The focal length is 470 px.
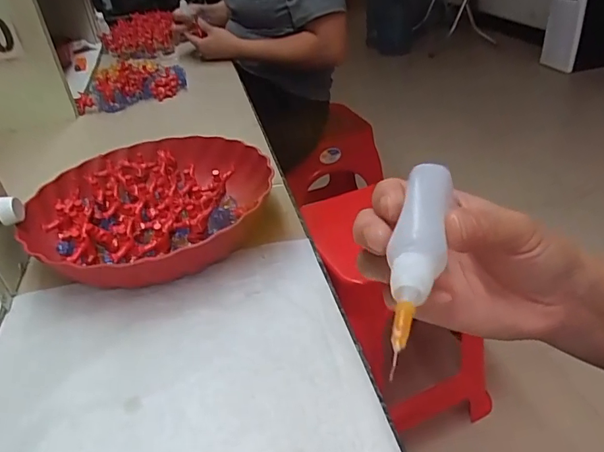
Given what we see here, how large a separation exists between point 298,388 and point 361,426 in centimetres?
5.0

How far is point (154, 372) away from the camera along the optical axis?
0.337 meters

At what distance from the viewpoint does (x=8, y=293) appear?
411 mm

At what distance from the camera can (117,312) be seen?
15.40 inches

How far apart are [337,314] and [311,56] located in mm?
805

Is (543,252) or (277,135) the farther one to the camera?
(277,135)

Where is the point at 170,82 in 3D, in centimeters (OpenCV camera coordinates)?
(-23.8, -25.9, 85.6)

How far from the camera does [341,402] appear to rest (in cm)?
29.9

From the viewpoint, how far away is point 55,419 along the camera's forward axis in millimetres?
311

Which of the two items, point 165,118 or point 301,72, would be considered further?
point 301,72

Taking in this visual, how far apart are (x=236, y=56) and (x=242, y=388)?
837 millimetres

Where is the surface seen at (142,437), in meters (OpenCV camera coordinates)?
(-0.100, 0.133, 0.295)

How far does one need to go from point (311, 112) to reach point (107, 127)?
0.549 meters

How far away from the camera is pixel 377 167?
1334 mm

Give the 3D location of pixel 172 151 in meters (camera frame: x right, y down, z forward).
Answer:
(-0.150, -0.087, 0.551)

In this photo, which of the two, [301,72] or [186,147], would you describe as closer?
[186,147]

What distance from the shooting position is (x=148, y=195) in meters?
0.468

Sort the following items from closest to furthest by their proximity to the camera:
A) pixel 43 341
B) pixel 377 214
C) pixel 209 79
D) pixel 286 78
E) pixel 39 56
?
1. pixel 377 214
2. pixel 43 341
3. pixel 39 56
4. pixel 209 79
5. pixel 286 78

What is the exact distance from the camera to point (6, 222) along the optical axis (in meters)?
0.416

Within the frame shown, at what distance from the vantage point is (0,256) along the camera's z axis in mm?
415

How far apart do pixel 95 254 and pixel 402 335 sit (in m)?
0.338

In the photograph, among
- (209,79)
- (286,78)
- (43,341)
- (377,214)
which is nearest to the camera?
(377,214)

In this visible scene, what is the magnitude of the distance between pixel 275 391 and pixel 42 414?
157mm
